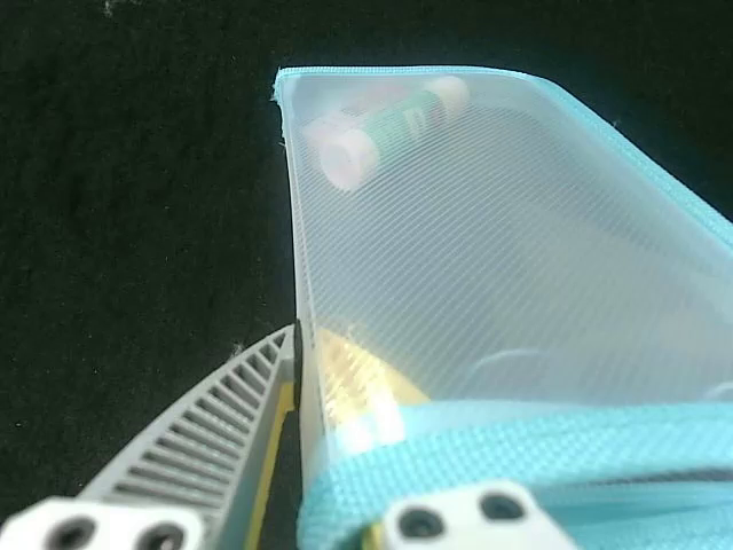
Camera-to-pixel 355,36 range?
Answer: 26.1 cm
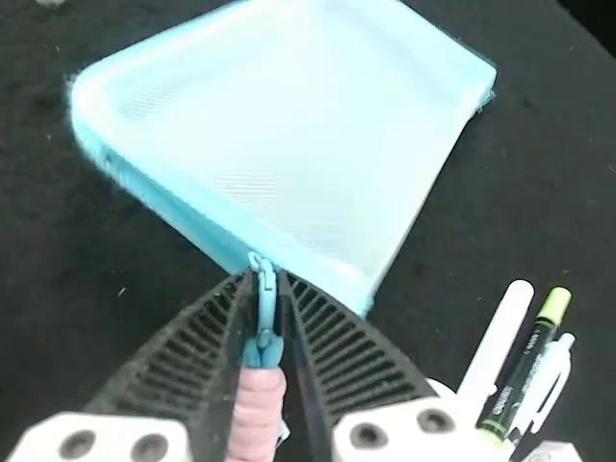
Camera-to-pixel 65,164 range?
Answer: 18.9 cm
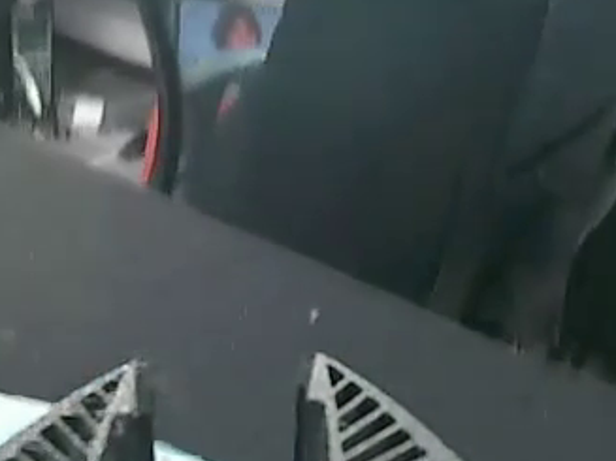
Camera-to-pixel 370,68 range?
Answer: 72.2 cm
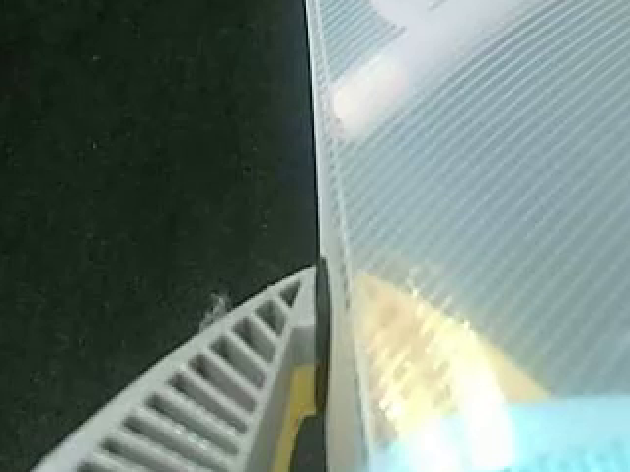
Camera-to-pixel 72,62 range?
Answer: 24.7 cm
